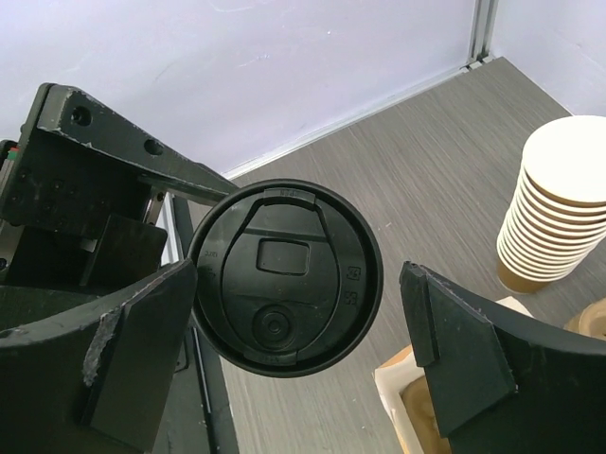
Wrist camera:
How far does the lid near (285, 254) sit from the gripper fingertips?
approx. 0.9 centimeters
